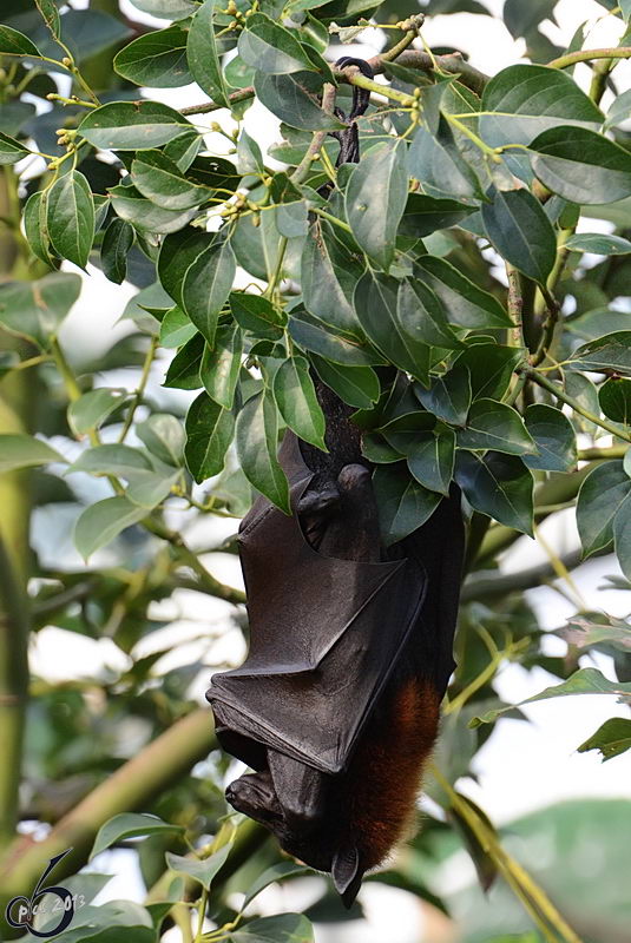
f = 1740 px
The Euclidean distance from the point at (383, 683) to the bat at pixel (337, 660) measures 2.4 centimeters.
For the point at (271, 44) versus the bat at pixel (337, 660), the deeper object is the bat at pixel (337, 660).
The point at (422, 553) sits 85.5 centimeters from the camera.
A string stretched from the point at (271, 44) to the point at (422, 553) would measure 29.0 centimeters.
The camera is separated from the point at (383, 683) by 82.9 centimeters.
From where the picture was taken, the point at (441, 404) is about 72.7 centimeters away.
